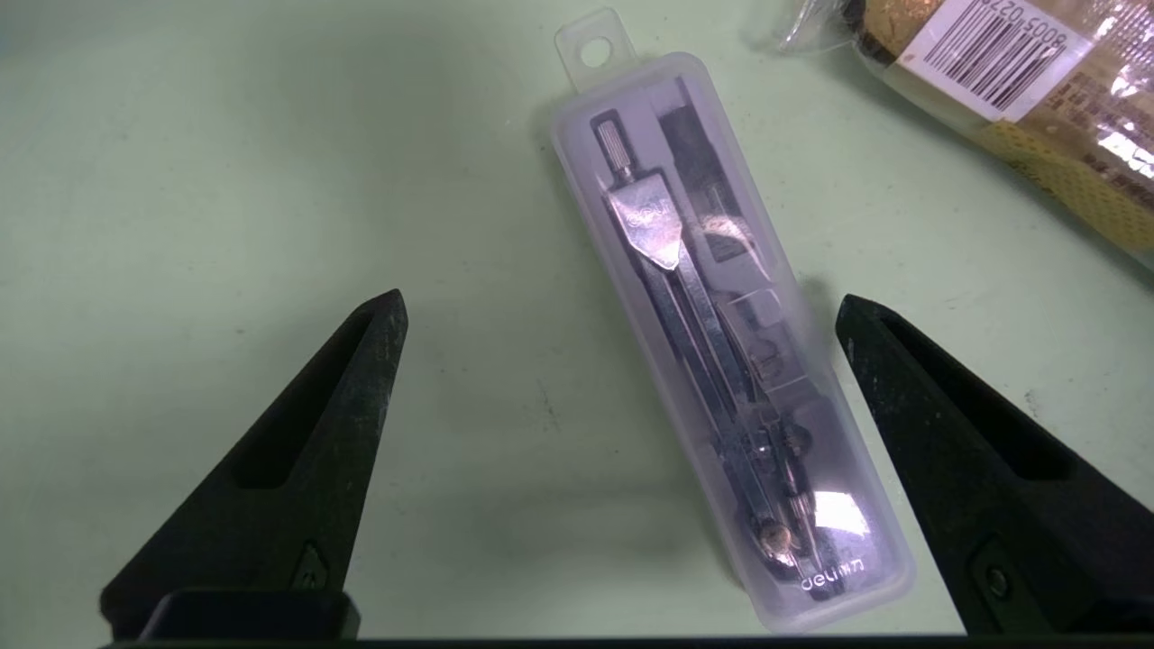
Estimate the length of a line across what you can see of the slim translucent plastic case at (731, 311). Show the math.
Actual span ~ 3.6 cm
Opposite edges: (644, 349), (796, 284)
Apparent span = sqrt((796 - 644)**2 + (349 - 284)**2) = 165 px
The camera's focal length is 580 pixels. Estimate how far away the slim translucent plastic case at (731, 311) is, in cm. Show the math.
Depth = focal length * actual span / apparent span = 580 * 3.6 / 165 = 12.7 cm
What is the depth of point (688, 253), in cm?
12.4
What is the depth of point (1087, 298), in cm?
13.2
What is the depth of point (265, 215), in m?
0.144
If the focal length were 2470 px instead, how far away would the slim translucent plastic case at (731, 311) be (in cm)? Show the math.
Depth = focal length * actual span / apparent span = 2470 * 3.6 / 165 = 53.9 cm
